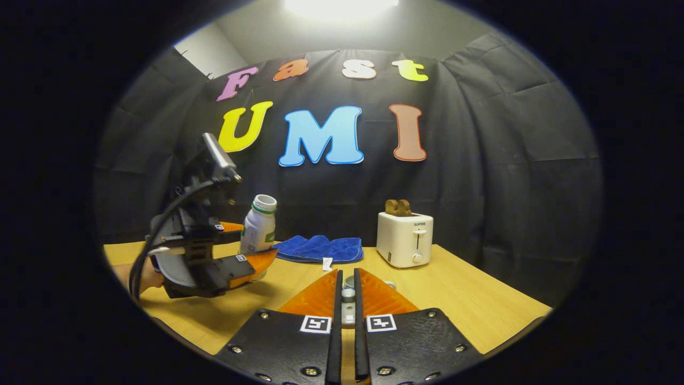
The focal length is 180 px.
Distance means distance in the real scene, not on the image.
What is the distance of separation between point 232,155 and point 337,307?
0.862 m

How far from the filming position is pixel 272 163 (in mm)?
677

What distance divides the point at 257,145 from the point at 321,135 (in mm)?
308

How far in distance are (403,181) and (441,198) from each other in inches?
7.64

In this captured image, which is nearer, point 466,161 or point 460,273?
point 460,273

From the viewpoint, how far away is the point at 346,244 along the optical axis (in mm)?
566

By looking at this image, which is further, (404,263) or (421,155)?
(421,155)

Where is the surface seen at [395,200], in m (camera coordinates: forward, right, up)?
(0.524, 0.167, -0.014)

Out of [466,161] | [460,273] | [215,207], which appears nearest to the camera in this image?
[460,273]

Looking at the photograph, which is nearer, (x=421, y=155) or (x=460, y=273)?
(x=460, y=273)

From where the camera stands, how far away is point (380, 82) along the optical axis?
2.307 feet

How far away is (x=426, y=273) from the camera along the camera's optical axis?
14.28 inches

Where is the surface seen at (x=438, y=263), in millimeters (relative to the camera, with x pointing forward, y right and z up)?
(412, 287, -227)

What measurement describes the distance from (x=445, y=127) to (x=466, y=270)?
0.700 metres

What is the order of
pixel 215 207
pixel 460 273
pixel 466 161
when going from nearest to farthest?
pixel 460 273, pixel 466 161, pixel 215 207

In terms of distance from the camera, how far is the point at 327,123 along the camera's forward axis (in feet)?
2.216

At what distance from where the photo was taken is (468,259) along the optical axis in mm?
506

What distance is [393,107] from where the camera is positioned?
67.3 cm

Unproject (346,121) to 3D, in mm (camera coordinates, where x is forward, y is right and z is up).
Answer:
(673, 14, 371)

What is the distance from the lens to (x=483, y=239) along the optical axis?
1.528 ft

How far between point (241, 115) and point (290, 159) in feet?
1.497

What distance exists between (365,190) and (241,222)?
0.618 meters

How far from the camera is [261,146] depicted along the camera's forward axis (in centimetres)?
68.0
